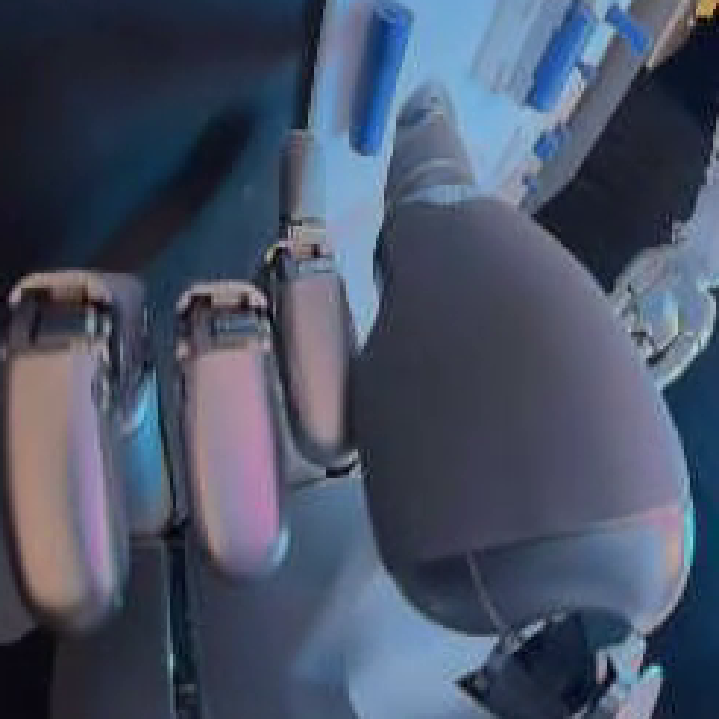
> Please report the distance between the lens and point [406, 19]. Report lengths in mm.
102
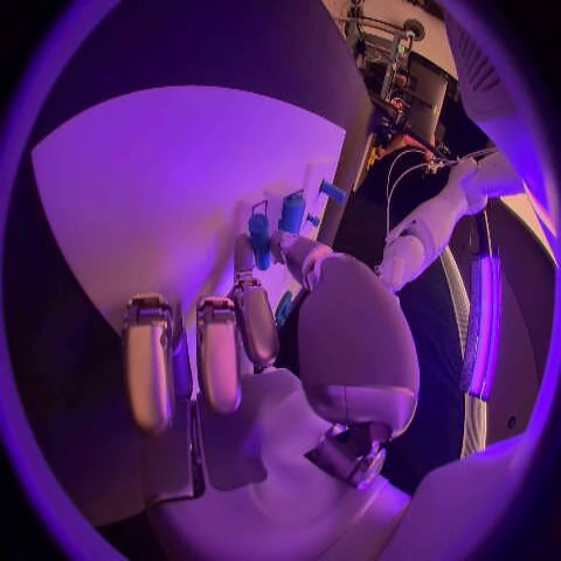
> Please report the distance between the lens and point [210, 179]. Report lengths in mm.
86
